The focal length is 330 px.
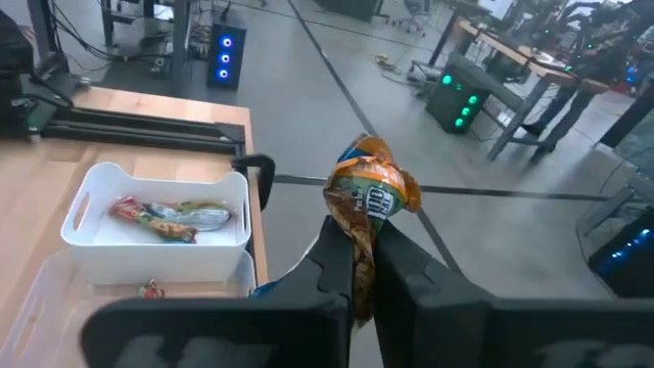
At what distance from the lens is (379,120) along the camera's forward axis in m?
2.997

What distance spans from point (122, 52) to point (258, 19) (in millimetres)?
2583

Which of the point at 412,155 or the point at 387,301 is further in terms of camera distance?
the point at 412,155

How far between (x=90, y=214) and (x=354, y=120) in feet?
8.397

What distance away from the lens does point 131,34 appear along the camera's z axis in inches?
93.98

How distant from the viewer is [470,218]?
2.230 metres

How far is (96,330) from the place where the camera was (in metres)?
0.033

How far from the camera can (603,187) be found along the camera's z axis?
3272 mm

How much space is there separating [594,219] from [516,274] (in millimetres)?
1032

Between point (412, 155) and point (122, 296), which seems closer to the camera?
point (122, 296)

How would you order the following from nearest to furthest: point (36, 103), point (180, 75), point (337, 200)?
point (337, 200), point (36, 103), point (180, 75)

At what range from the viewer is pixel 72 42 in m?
2.040

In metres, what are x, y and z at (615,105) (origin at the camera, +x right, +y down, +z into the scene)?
(3.882, -1.018, 4.361)

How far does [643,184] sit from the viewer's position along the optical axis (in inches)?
84.89

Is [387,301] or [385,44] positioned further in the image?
[385,44]

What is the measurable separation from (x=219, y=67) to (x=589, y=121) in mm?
4866

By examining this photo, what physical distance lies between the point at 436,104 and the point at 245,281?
11.201 ft

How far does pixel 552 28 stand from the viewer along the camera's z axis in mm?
3080

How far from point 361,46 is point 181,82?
10.970ft

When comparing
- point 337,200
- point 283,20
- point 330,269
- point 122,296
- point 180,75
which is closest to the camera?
point 330,269

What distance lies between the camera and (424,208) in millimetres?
2167

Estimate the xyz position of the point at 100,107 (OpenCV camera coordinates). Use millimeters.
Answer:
(-438, -143, 632)

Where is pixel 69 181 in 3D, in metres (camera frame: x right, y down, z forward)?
(-0.381, 0.000, 0.484)
